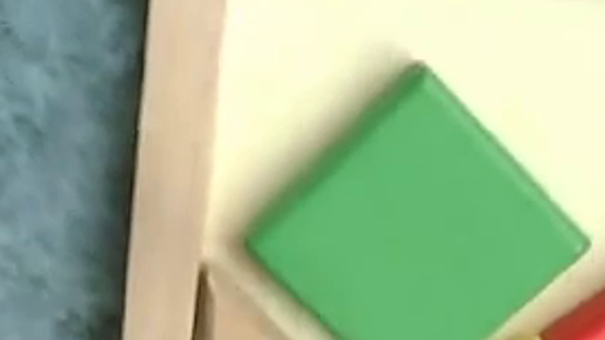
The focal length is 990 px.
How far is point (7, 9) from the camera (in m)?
0.14
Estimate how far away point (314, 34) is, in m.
0.14
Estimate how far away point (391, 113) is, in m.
0.13
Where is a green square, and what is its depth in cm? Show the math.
Location: (416, 237)
Edge pixels: (324, 323), (507, 150)
Span in pixels = √((507 − 324)² + (323 − 150)²) = 252 px
True span ≈ 3.5 cm
Depth = focal length × true span ÷ span in pixels = 990 × 3.5 ÷ 252 = 13.8 cm
